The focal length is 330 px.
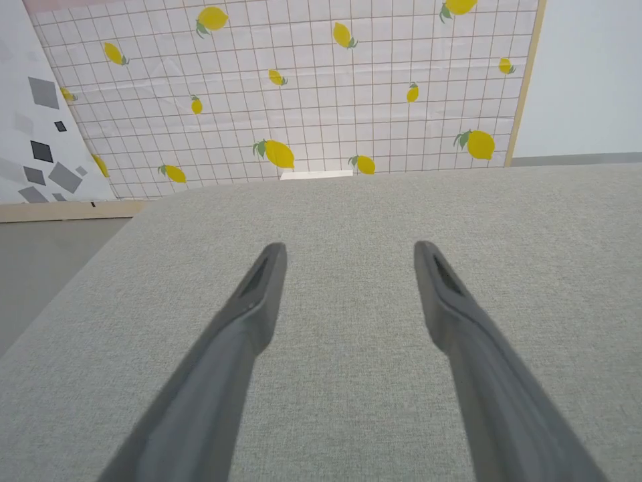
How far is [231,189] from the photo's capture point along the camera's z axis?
1.593 feet

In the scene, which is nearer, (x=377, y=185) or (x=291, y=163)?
(x=377, y=185)

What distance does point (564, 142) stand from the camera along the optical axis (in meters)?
1.066

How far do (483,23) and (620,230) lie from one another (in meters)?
0.670

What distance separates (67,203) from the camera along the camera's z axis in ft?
3.686

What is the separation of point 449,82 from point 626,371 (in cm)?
80.2

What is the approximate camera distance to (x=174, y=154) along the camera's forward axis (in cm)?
98.9

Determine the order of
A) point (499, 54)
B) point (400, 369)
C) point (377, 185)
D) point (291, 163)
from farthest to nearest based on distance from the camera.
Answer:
point (291, 163) → point (499, 54) → point (377, 185) → point (400, 369)

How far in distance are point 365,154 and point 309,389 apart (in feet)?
2.697

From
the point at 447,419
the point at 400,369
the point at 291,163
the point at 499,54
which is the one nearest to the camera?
the point at 447,419

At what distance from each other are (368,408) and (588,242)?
260 millimetres

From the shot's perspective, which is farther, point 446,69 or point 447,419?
point 446,69

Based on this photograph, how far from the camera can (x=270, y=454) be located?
19.4cm

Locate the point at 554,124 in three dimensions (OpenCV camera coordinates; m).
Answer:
(0.784, -0.391, 1.033)

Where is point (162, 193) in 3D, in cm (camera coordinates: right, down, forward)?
(-51.6, -15.6, 108.1)

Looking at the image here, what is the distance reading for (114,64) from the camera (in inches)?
33.07

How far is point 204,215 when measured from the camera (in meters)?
0.417

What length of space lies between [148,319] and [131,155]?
89.1 centimetres

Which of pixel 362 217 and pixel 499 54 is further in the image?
pixel 499 54

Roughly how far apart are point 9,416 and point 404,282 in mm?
314

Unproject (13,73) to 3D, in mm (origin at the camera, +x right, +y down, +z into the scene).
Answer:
(-837, -454, 866)

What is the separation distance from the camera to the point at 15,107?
36.38 inches

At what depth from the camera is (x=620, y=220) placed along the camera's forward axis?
12.36 inches
